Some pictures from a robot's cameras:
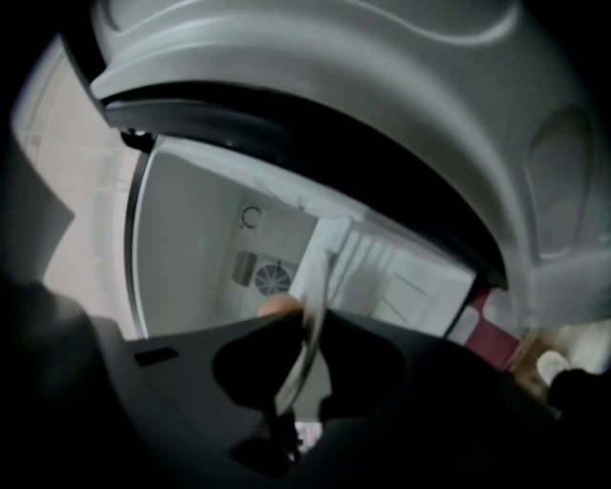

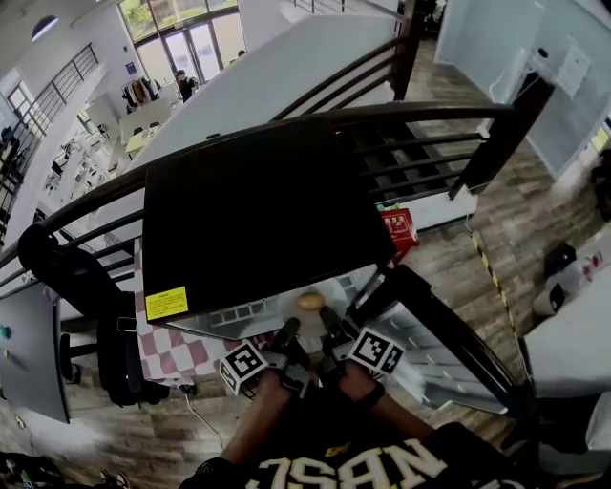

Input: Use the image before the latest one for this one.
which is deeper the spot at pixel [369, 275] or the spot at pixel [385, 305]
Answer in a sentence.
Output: The more distant is the spot at pixel [369, 275].
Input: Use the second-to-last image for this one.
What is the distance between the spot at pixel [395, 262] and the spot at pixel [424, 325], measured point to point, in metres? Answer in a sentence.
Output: It's about 0.156 m.
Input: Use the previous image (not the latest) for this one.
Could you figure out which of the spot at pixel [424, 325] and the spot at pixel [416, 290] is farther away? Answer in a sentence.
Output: The spot at pixel [416, 290] is further.
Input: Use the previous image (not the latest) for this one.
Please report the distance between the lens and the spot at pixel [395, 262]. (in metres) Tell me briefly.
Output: About 0.305 m.
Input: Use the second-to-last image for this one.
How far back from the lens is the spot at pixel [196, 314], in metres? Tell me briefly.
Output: 0.247 m from the camera.
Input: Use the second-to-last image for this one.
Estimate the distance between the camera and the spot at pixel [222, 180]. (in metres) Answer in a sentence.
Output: Its depth is about 0.203 m.
